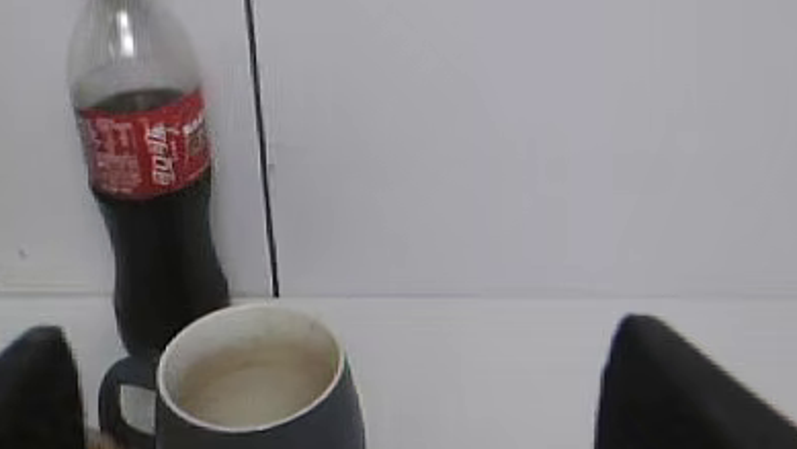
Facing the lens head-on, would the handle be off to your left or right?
Right.
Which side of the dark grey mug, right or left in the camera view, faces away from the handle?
Right.
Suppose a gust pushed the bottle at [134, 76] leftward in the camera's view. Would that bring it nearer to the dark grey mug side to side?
No.
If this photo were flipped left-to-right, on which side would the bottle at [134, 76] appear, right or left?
Right.
